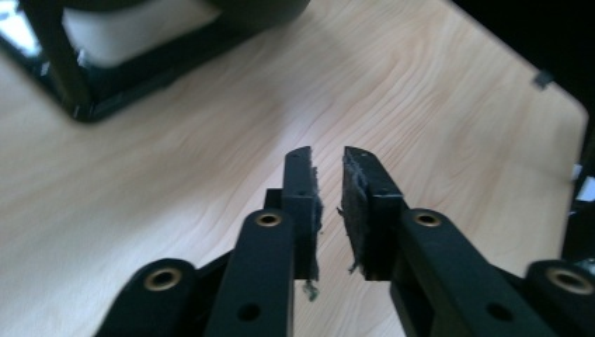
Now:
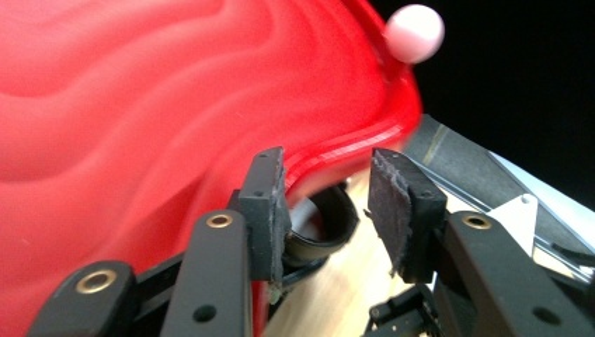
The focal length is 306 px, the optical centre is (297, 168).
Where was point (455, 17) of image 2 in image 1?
out of view
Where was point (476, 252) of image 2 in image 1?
on the gripper
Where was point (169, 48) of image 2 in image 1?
out of view
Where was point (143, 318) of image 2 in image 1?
on the gripper
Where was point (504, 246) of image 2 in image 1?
on the gripper
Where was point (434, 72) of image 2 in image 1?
out of view
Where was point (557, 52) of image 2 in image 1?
out of view
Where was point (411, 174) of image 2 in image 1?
on the gripper
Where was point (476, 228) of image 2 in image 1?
on the gripper
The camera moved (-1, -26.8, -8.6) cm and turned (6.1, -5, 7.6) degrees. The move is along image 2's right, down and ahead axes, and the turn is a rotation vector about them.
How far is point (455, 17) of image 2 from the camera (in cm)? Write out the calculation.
In image 1: out of view, so can't triangulate
Depth by eye ~ 103.2 cm
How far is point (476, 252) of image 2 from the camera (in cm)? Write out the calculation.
In image 1: it moves with the camera, so can't triangulate
Depth by eye ~ 6.2 cm
